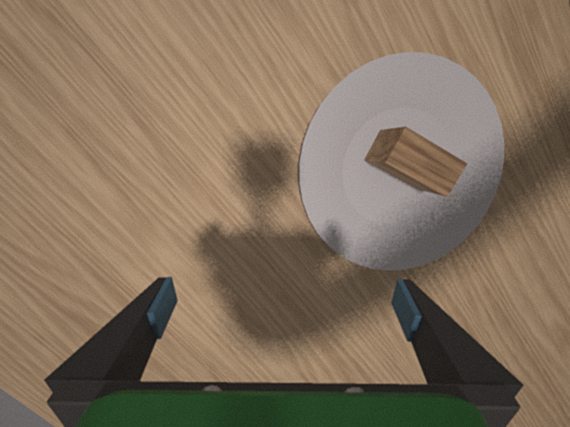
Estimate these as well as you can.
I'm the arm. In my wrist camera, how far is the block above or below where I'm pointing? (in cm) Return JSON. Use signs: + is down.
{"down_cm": -1.3}
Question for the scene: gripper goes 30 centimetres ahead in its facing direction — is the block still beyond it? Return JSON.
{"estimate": false}
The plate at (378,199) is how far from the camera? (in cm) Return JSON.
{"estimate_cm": 27.4}
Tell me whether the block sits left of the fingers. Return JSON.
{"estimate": false}
